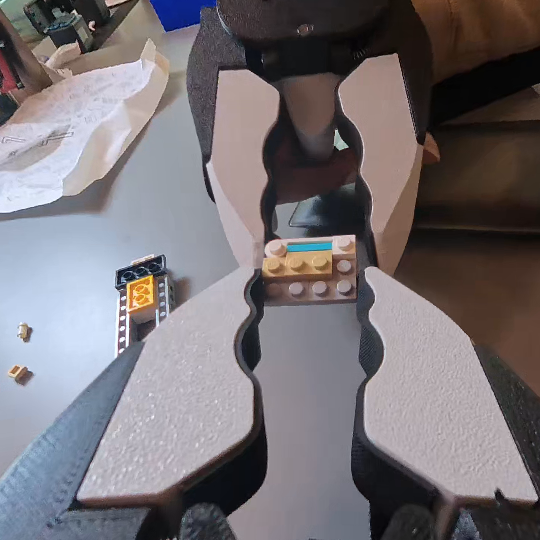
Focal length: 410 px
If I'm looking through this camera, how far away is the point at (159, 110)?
47.0 cm.
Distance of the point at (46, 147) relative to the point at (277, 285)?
42.4 cm.
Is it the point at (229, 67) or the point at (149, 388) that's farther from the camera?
The point at (229, 67).
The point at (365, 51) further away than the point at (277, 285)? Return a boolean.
True
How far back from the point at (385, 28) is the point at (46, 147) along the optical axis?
29.7 cm.
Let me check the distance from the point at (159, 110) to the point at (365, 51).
34.6 cm.
